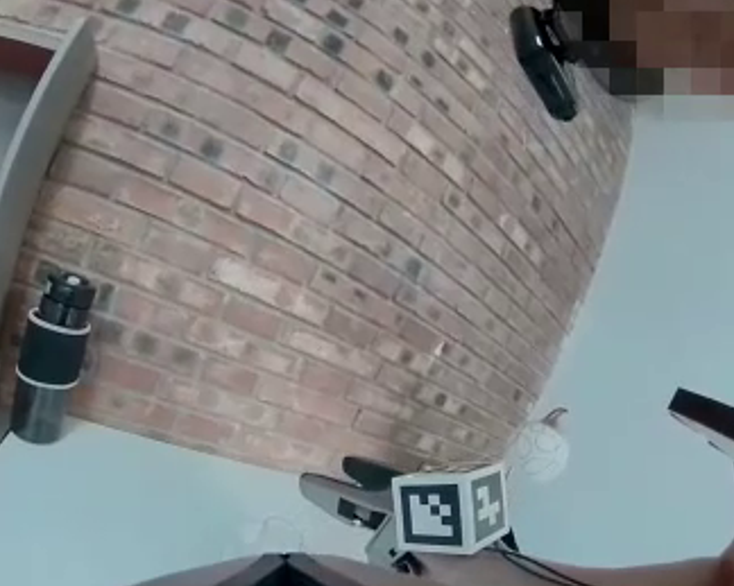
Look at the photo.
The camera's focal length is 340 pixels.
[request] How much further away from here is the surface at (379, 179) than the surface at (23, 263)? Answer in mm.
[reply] 313
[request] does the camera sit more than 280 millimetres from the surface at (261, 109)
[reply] yes
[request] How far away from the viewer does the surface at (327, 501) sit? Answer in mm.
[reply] 301
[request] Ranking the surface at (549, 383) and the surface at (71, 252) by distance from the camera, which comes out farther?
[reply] surface at (549, 383)
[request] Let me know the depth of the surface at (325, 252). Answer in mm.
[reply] 654
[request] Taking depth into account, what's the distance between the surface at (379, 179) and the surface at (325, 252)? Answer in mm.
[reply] 182
